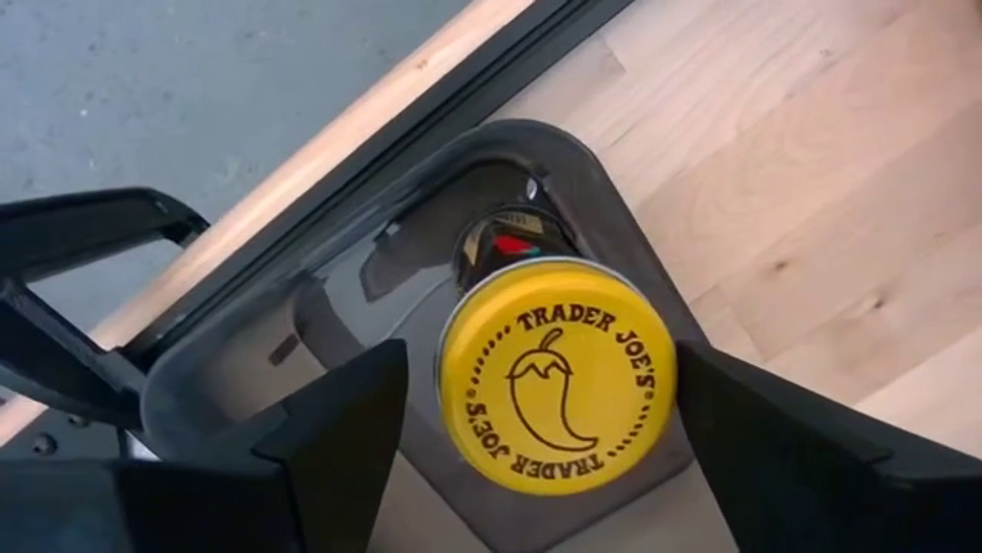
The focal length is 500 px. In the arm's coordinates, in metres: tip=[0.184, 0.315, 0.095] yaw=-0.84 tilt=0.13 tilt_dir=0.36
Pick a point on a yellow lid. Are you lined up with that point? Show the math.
Yellow lid: at (557, 360)
Going straight down, the gripper lands at: (541, 368)
Error right in the image ≈ 0.000 m
Error up in the image ≈ 0.009 m
Image right, in the arm's axes = (cos(yaw), sin(yaw)) = (cos(-0.84), sin(-0.84)) = (0.667, -0.745)
Image up, in the arm's axes = (-sin(yaw), cos(yaw)) = (0.745, 0.667)
Move = error right × image right + error up × image up = 0.000 × (0.667, -0.745) + 0.009 × (0.745, 0.667) = (0.007, 0.006) m
Target = tip + move = (0.184, 0.315) + (0.007, 0.006) = (0.191, 0.321) m
Distance to move = √(0.007² + 0.006²) = 0.009 m
Lined up (within 0.02 m)? 0.009 < 0.02, so yes
